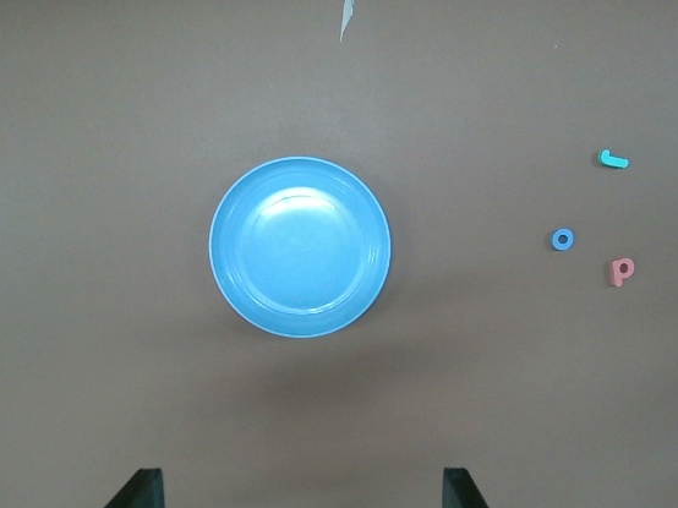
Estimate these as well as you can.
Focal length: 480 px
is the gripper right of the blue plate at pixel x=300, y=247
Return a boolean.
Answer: True
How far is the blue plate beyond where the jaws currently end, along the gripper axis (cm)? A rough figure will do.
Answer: 38cm.
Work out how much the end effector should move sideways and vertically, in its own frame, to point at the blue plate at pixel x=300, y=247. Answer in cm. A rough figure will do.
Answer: 3cm to the left, 9cm up.
